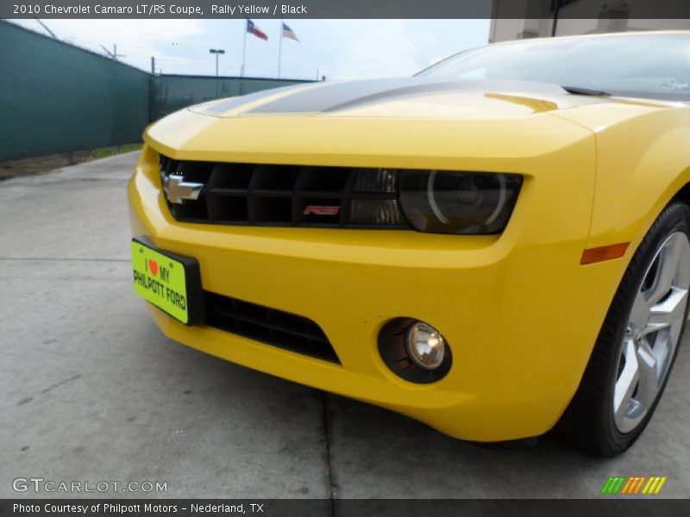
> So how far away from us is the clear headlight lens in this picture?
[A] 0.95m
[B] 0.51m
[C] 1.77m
[C] 1.77m
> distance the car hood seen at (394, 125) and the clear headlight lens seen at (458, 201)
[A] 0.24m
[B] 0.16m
[A] 0.24m
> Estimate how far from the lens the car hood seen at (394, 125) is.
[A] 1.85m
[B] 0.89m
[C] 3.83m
[A] 1.85m
